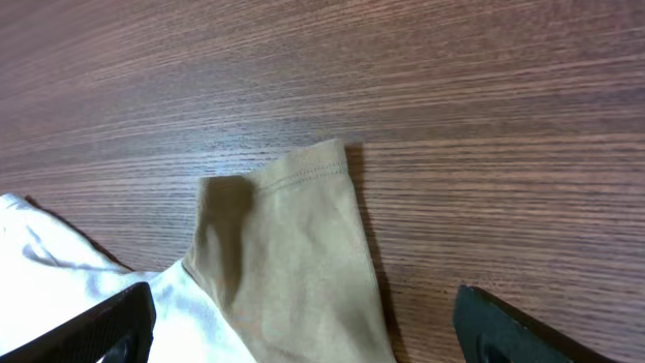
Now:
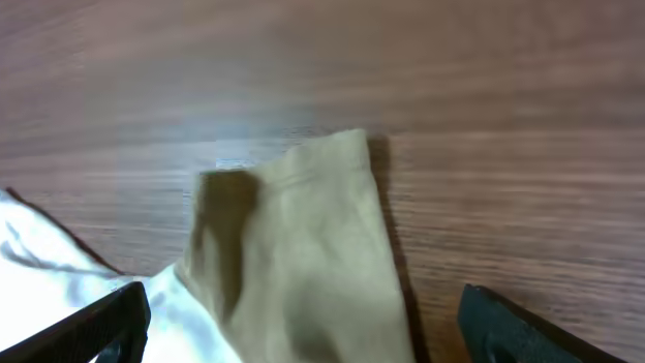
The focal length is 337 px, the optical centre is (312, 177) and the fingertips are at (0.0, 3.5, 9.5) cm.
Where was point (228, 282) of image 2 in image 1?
[230, 273]
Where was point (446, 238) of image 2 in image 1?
[411, 229]
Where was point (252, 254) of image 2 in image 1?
[250, 248]
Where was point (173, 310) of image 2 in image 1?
[180, 299]
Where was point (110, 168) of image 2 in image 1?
[120, 176]
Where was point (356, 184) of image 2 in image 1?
[336, 185]
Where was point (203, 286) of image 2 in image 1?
[207, 277]
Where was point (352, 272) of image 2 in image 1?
[335, 260]
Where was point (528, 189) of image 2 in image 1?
[479, 187]
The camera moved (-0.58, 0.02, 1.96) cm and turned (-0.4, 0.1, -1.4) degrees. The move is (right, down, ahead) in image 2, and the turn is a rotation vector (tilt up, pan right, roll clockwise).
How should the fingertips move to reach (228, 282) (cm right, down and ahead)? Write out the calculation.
Match in image 1: (230, 273)
Lens distortion: small
Corrected for the turn = (230, 273) rotated by (0.4, -0.1, 1.4) degrees = (227, 268)
Shift in y = 268 − 282 = -14 px
Pixels from centre = 268 − 177 = 91 px
Depth = (focal length × move down − pixels from centre × move ahead) ÷ shift = (337 × 0.02 − 91 × 1.96) ÷ (-14) = (6.74 − 178.36) ÷ (-14) = -171.62 ÷ (-14) = 12.3 cm
Right of the camera = (x − centre x) × depth ÷ focal length = (228 − 312) × 12.3 ÷ 337 = -3.1 cm
Down from the camera = (y − centre y) × depth ÷ focal length = (282 − 177) × 12.3 ÷ 337 = 3.8 cm
From the fingertips = (right, down, depth) − fingertips = (-3.1, 3.8, 12.3) − (0.0, 3.5, 9.5) = (-3.1, 0.3, 2.8) cm
Would closing now pinch that exact spot? no
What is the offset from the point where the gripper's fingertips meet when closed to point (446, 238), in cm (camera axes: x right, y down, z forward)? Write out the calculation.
Match in image 1: (411, 229)
Lens distortion: small
Corrected for the turn = (411, 229) rotated by (0.4, -0.1, 1.4) degrees = (409, 229)
Shift in x = 409 − 446 = -37 px
Pixels from centre = 409 − 312 = 97 px
Depth = (focal length × move right − pixels from centre × move ahead) ÷ shift = (337 × (-0.58) − 97 × 1.96) ÷ (-37) = (-195.46 − 190.12) ÷ (-37) = -385.58 ÷ (-37) = 10.4 cm
Right of the camera = (x − centre x) × depth ÷ focal length = (446 − 312) × 10.4 ÷ 337 = 4.1 cm
Down from the camera = (y − centre y) × depth ÷ focal length = (238 − 177) × 10.4 ÷ 337 = 1.9 cm
From the fingertips = (right, down, depth) − fingertips = (4.1, 1.9, 10.4) − (0.0, 3.5, 9.5) = (4.1, -1.6, 0.9) cm
Would closing now pinch that exact spot? no
